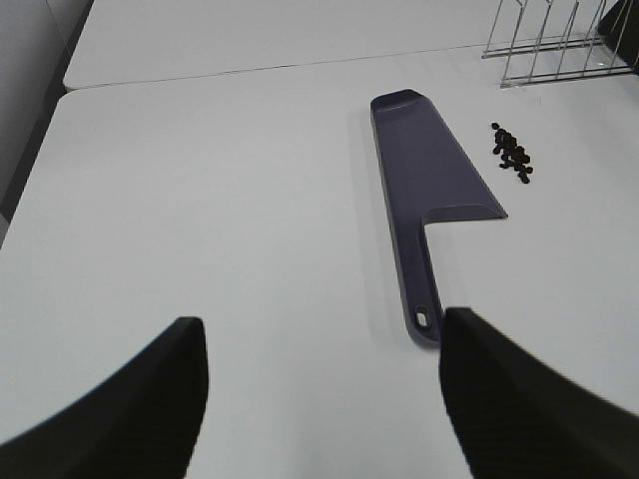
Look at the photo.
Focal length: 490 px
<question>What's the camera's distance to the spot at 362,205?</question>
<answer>20.3 in.</answer>
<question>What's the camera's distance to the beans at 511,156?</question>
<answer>21.7 in.</answer>
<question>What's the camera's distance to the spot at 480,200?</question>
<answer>19.9 in.</answer>
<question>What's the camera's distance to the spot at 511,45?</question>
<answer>26.5 in.</answer>
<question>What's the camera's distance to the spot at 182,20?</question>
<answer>31.8 in.</answer>
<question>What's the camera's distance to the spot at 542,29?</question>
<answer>27.2 in.</answer>
